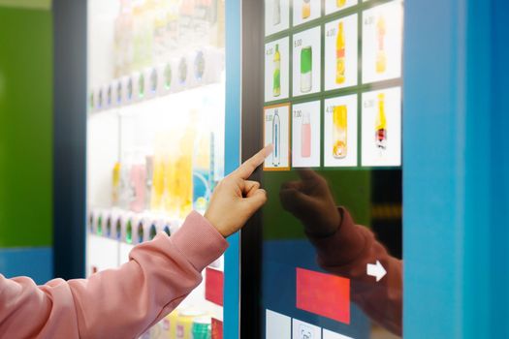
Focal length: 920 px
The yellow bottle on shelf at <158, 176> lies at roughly 2.15 meters from the camera.
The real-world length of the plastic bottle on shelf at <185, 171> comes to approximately 0.21 meters.
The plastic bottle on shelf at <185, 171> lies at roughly 2.04 meters from the camera.
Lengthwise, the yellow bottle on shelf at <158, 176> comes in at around 0.18 meters.
